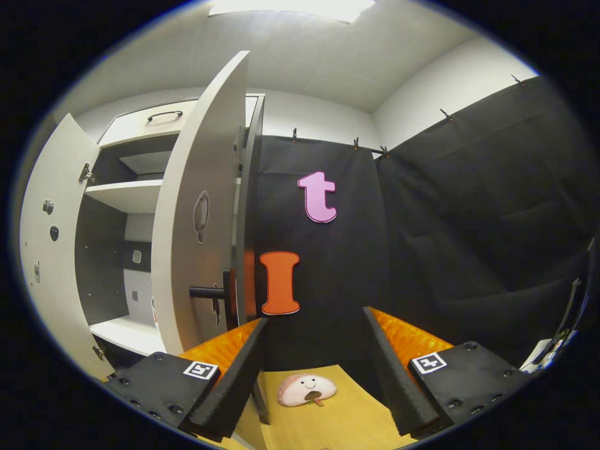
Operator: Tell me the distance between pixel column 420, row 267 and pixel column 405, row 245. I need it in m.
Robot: 0.149 metres.
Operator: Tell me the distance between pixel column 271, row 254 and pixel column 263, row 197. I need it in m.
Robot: 0.299 metres.
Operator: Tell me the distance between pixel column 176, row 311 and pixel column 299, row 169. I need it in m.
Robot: 0.969 metres.
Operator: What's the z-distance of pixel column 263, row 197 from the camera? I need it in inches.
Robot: 35.4 inches.
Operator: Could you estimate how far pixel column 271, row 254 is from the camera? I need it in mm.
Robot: 831 millimetres.
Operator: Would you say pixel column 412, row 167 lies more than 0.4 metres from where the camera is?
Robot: Yes.
